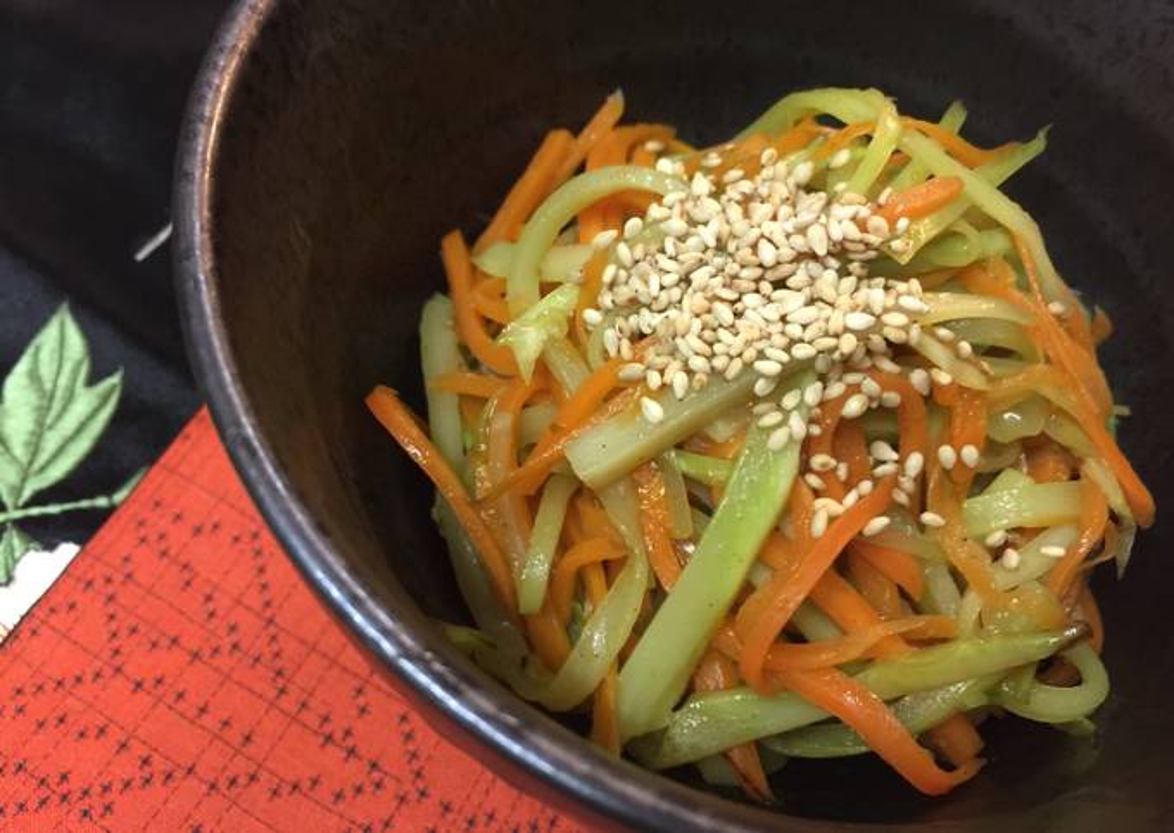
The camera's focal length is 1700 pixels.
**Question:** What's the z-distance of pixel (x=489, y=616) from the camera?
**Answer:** 222 mm

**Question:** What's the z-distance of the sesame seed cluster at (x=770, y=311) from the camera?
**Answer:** 215 mm

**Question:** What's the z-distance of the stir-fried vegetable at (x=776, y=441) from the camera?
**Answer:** 210 mm

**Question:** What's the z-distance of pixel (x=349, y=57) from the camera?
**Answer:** 224 mm

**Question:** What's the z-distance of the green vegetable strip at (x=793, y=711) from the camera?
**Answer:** 209 mm

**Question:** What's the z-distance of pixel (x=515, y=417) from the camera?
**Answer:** 222 mm

